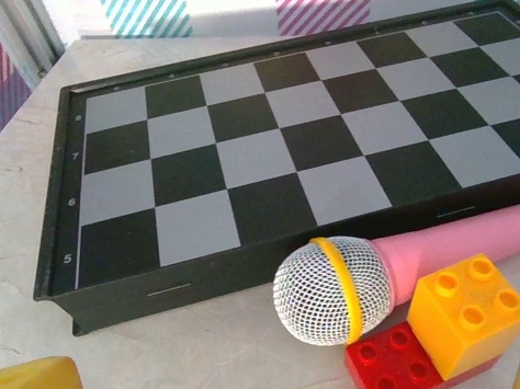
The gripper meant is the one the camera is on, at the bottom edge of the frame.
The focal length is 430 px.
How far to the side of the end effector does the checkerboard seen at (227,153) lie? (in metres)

Roughly 0.039 m left for the checkerboard seen at (227,153).

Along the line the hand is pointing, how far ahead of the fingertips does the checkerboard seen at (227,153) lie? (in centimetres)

Around 17.9 cm to go.

